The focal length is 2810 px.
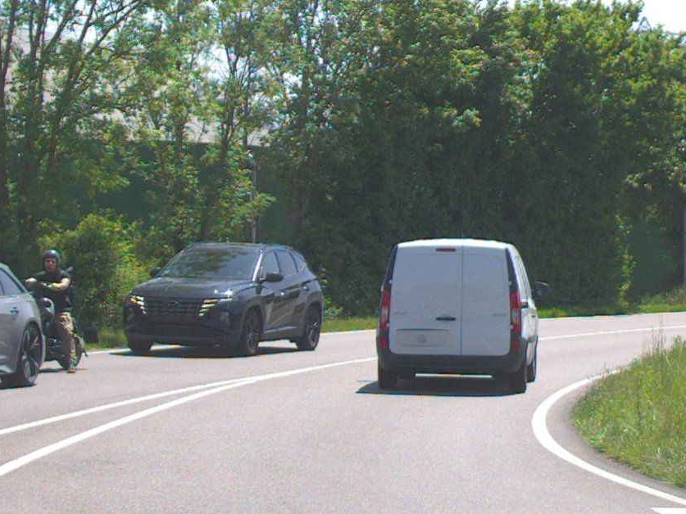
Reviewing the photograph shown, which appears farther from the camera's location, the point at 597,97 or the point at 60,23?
the point at 597,97

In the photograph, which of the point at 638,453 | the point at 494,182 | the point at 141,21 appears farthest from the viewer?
the point at 494,182

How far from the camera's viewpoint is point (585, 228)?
6676 centimetres

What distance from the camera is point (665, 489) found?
19657mm

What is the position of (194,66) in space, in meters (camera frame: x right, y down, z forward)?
(-2.45, -3.13, 46.55)

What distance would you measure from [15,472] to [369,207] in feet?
133

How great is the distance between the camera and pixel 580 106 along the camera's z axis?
2541 inches

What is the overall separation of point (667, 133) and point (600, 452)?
45535 mm

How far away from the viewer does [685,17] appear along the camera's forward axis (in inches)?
2643

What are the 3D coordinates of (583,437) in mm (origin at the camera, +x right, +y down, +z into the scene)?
(2143, 1597, 24894)

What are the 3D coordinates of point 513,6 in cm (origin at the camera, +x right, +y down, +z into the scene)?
(380, -555, 6263)

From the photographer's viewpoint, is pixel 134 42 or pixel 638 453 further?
pixel 134 42

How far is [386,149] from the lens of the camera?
58537 millimetres

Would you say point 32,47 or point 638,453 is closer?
point 638,453

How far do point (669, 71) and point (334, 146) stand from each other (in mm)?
10408

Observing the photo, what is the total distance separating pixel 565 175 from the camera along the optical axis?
215 feet

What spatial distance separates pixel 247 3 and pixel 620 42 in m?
18.6

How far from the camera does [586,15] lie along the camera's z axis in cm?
6462

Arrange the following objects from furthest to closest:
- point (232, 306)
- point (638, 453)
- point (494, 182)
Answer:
point (494, 182) > point (232, 306) > point (638, 453)

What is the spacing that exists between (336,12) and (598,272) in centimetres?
1283

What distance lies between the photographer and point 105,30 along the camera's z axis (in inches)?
1854

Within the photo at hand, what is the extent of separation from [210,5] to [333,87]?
6730 millimetres

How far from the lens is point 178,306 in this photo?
40.0 metres
